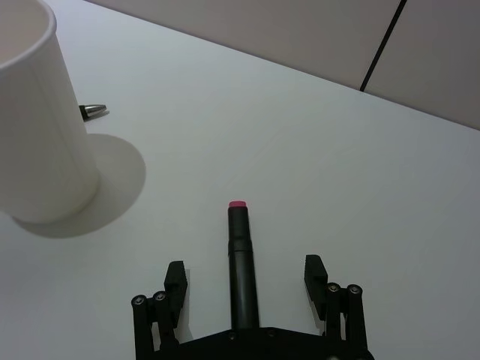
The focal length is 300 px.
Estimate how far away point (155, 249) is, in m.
0.191
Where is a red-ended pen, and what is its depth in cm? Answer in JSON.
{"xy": [244, 303], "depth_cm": 16.7}
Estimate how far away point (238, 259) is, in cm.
17.5
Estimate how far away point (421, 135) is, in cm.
27.2
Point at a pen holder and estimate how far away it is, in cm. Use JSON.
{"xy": [49, 172], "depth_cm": 16.0}
